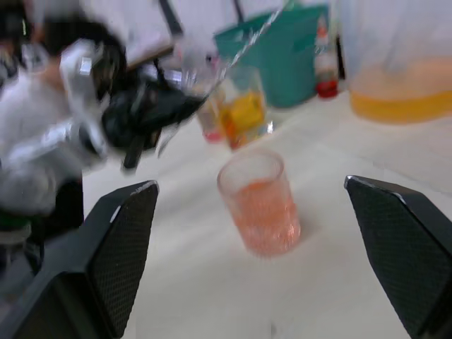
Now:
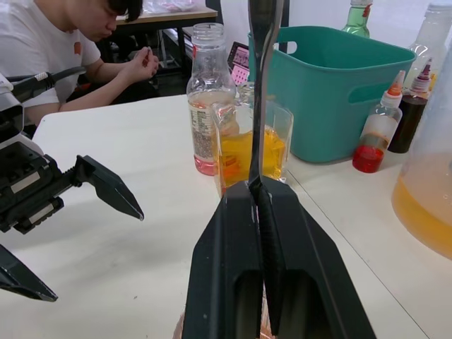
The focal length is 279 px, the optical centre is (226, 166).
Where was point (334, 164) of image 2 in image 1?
[306, 103]
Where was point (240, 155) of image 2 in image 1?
[233, 116]
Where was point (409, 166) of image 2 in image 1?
[348, 77]
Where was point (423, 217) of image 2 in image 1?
[368, 105]
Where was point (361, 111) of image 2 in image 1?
[307, 56]
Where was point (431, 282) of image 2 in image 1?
[384, 141]
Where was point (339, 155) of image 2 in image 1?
[304, 93]
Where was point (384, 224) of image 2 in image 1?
[348, 123]
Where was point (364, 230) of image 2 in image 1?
[335, 131]
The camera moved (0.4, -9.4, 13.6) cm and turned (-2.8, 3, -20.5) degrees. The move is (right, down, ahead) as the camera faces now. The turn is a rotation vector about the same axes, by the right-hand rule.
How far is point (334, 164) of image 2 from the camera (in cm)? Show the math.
In image 1: (306, 103)
Lens distortion: small
Without the rotation = (306, 103) rotated by (2.8, -3, 20.5) degrees = (311, 119)
Disparity in y = 119 - 164 = -45 px
Pixels from centre = 119 - 166 = -47 px
Depth = (focal length * move down - pixels from centre * move ahead) / disparity = (279 * (-9.4) - (-47) * 13.6) / (-45) = (-2622.6 - (-639.2)) / (-45) = -1983.4 / (-45) = 44.1 cm
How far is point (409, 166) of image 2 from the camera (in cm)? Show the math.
In image 1: (348, 77)
Lens distortion: small
Without the rotation = (348, 77) rotated by (2.8, -3, 20.5) degrees = (358, 110)
Disparity in y = 110 - 166 = -56 px
Pixels from centre = 110 - 166 = -56 px
Depth = (focal length * move down - pixels from centre * move ahead) / disparity = (279 * (-9.4) - (-56) * 13.6) / (-56) = (-2622.6 - (-761.6)) / (-56) = -1861 / (-56) = 33.2 cm
